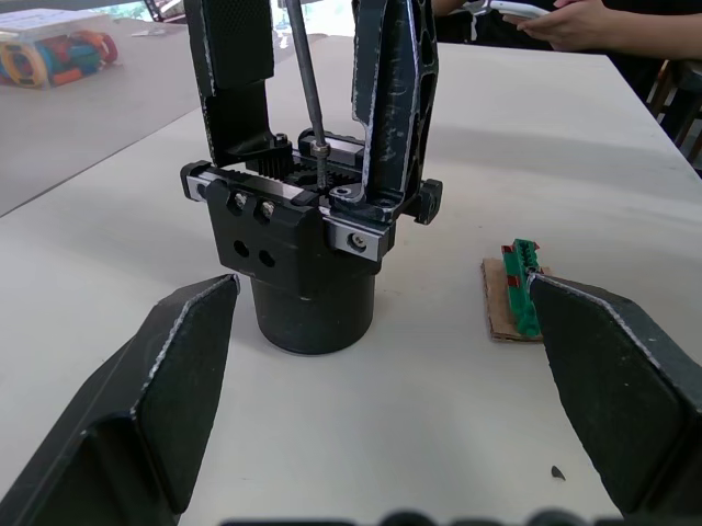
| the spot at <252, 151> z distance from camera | 14.9 centimeters |
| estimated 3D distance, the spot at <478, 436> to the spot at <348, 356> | 5.3 centimeters |
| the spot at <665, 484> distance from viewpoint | 6.1 centimeters |
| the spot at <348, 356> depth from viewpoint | 16.2 centimeters |
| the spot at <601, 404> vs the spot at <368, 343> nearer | the spot at <601, 404> |
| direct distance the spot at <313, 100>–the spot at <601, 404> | 9.9 centimeters |
